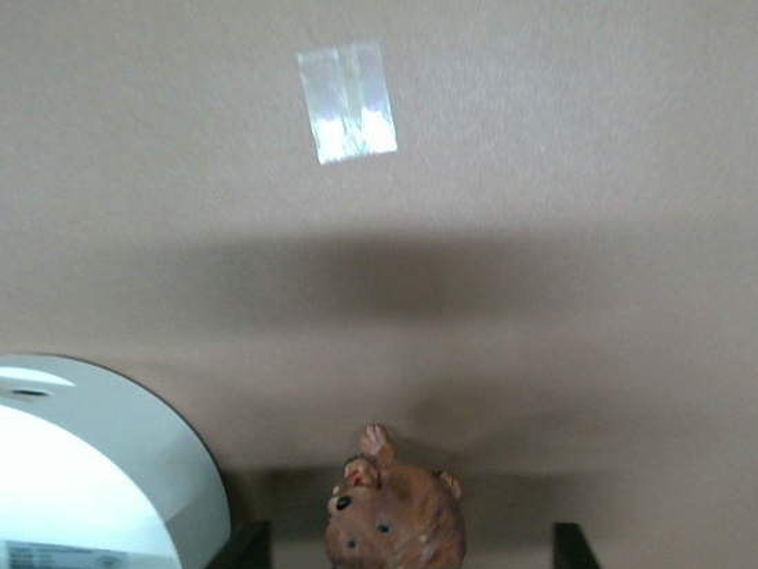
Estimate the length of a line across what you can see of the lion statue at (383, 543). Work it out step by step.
Physical span ~ 3.3 cm
Endpoints: (326, 543), (465, 543)
Span in pixels = 465 - 326 = 139 px
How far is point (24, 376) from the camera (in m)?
0.154
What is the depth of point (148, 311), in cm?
16.7
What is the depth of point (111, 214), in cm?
15.9
